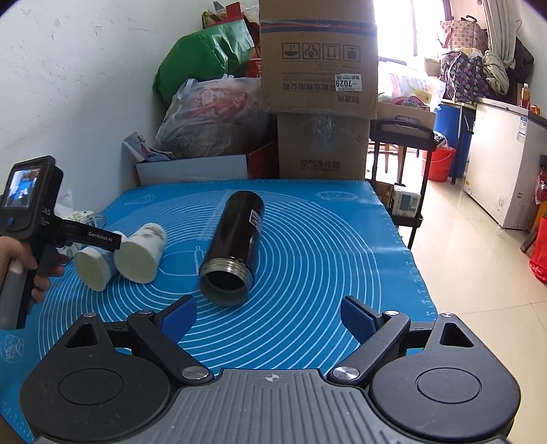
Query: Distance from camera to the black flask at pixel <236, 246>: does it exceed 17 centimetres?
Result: Yes
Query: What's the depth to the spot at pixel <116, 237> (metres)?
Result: About 0.264 metres
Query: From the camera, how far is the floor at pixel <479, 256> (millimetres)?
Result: About 1010 millimetres
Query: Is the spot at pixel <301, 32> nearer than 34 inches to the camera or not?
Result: Yes
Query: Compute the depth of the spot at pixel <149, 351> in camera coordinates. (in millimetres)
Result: About 67 millimetres
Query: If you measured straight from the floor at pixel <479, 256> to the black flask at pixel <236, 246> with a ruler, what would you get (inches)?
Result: About 52.2 inches
